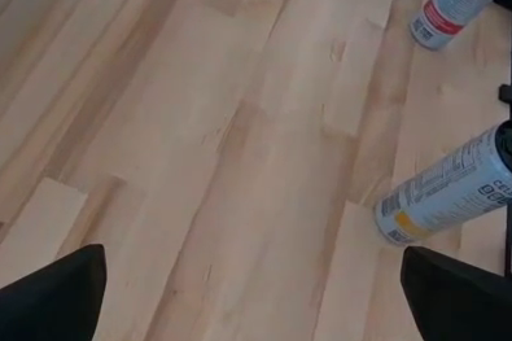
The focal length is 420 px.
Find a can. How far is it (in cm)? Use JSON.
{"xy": [503, 165], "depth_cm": 29.4}
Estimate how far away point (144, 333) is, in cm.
33.9
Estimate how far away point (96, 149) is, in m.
0.387
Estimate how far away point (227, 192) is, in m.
0.405
